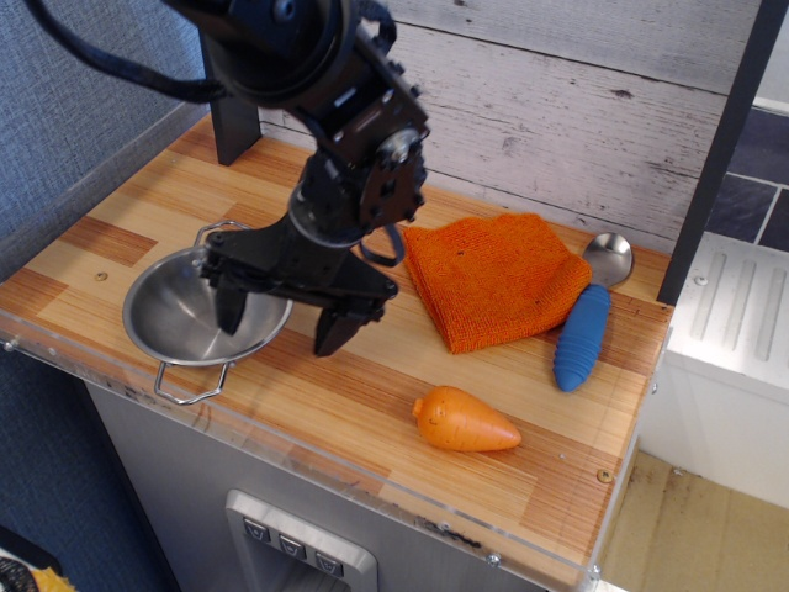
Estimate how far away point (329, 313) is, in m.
0.43
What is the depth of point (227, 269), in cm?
38.7
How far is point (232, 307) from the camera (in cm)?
40.1
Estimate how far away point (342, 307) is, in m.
0.41
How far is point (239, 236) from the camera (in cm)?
38.4
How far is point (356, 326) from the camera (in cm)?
40.8
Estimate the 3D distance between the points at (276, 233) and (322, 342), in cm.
7.1
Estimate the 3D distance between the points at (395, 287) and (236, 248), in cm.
8.6
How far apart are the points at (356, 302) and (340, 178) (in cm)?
10.0
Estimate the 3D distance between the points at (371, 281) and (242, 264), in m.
0.07
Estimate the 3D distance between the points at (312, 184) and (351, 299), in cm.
8.4
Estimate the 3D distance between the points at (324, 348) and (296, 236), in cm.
9.7
